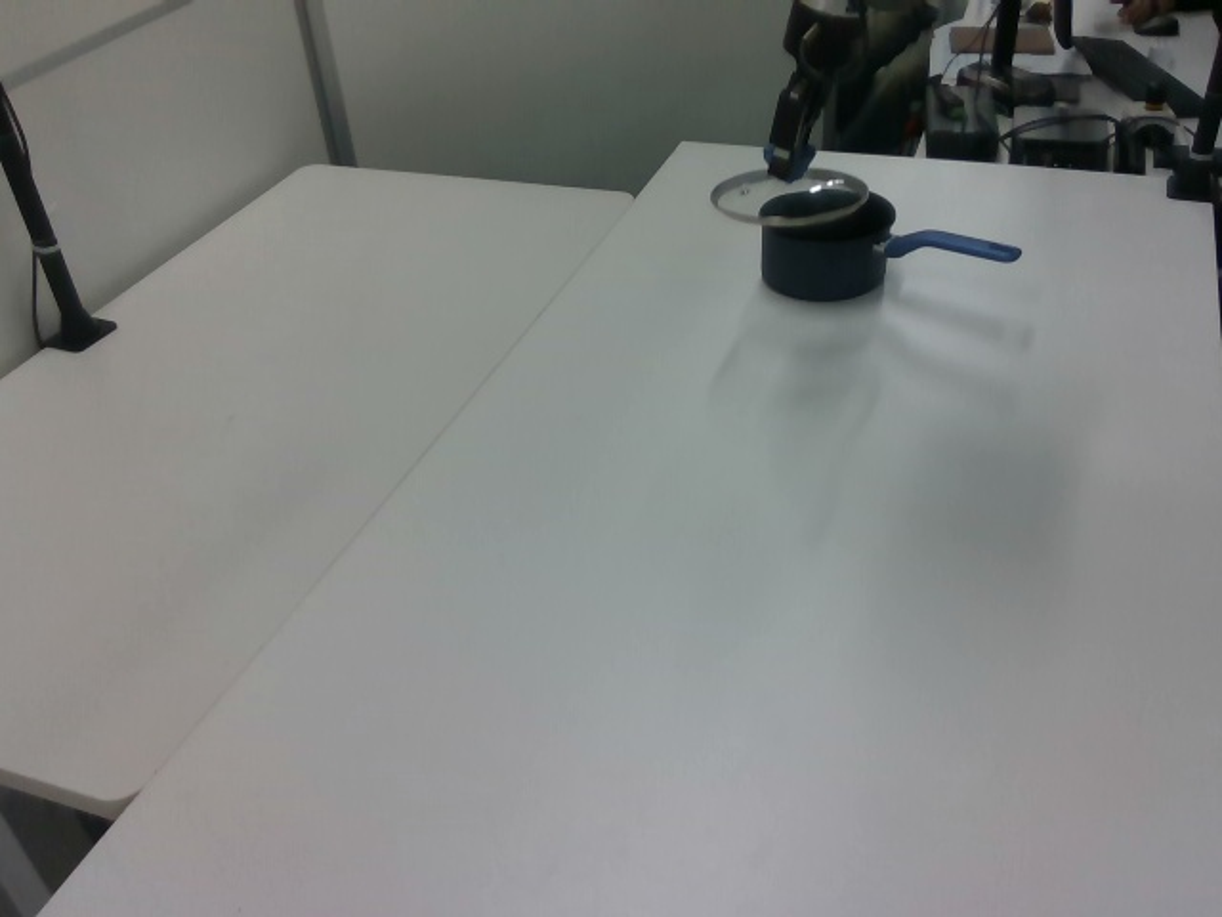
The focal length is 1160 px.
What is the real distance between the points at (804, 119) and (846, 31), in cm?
9.6
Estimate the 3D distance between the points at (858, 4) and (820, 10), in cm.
4.0
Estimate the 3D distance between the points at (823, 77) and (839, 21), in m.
0.075
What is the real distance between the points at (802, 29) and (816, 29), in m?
0.013
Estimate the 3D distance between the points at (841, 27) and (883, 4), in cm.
12.8
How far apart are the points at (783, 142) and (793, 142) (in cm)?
1.0
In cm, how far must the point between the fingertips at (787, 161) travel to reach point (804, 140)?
3.4
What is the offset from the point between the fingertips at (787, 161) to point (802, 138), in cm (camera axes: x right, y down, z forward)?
1.8, -2.8, 1.0
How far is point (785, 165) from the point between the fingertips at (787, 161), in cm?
4.2
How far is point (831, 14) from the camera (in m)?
1.116
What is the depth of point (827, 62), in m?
1.142
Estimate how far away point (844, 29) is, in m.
1.122
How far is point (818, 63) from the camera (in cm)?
114.4
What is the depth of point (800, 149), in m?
1.277
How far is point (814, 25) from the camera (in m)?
1.127
